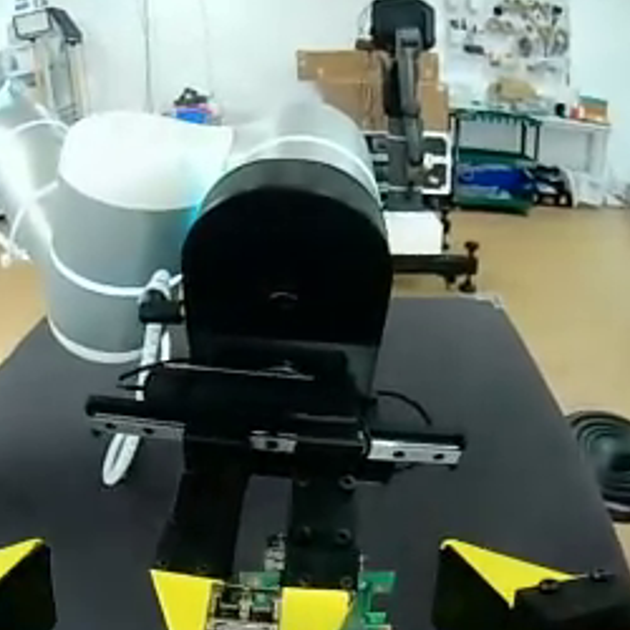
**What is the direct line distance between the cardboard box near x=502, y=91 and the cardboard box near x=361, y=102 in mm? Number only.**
1158

